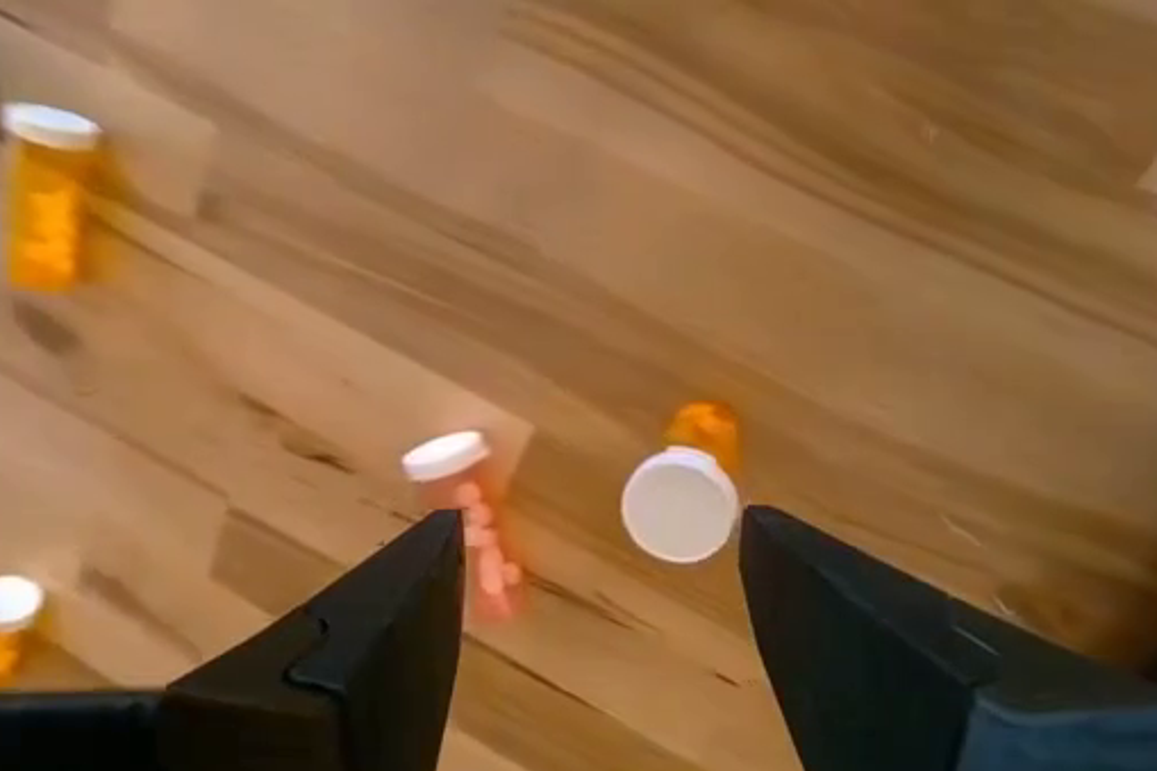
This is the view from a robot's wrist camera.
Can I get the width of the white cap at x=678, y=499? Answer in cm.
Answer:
~2.7 cm
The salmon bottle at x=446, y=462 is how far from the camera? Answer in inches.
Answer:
~9.4 in
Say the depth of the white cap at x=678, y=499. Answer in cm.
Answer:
~17.4 cm
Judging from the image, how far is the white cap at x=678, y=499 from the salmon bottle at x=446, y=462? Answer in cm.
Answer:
~9.1 cm
